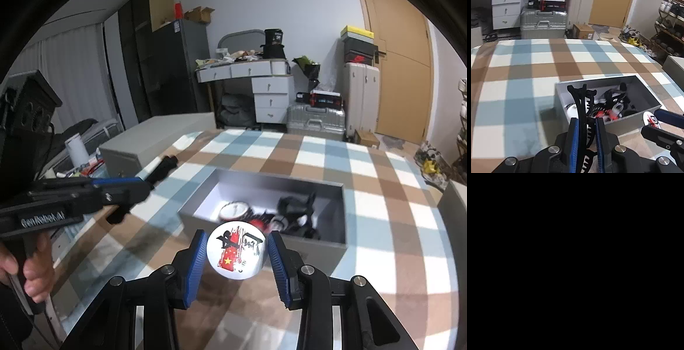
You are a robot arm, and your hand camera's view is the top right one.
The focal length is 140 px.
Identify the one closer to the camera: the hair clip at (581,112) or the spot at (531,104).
the hair clip at (581,112)
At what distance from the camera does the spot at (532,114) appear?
25.5 centimetres
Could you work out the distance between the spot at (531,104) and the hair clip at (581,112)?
17.6 centimetres
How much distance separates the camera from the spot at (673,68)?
47.8 centimetres
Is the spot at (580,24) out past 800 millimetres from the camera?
yes
